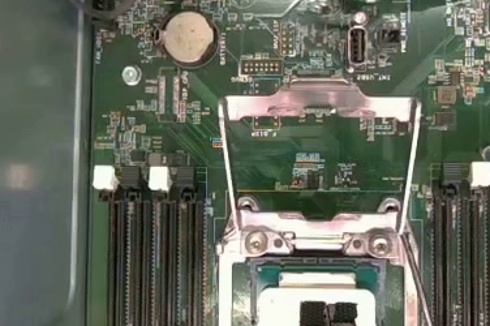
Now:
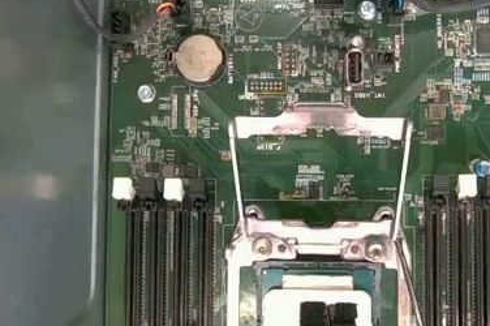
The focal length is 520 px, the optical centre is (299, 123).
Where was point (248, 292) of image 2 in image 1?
[241, 291]
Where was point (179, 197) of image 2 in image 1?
[165, 187]
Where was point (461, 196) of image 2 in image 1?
[474, 185]
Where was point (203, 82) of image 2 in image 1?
[193, 63]
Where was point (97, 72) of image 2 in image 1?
[77, 52]
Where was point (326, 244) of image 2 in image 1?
[326, 238]
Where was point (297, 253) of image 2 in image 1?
[295, 248]
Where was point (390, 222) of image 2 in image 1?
[396, 214]
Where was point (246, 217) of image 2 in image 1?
[240, 209]
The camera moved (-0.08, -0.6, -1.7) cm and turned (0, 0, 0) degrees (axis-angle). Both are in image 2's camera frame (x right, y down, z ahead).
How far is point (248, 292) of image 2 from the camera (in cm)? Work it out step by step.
In image 1: (241, 291)
Lens distortion: small
Corrected for the turn = (241, 291) rotated by (0, 0, 0) degrees = (241, 291)
Shift in x = 241 - 248 = -7 px, too small to triangulate
Depth ≈ 21.3 cm
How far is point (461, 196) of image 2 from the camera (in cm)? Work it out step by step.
In image 1: (474, 185)
Lens distortion: small
Corrected for the turn = (474, 185) rotated by (0, 0, 0) degrees = (474, 185)
Shift in x = 474 - 461 = 13 px
Pixels from centre = 474 - 299 = 175 px
Depth = (focal length · move right - pixels from centre · move ahead) / shift = (520 · (-0.08) - 175 · (-1.7)) / 13 = (-41.6 - (-297.5)) / 13 = 255.9 / 13 = 19.7 cm
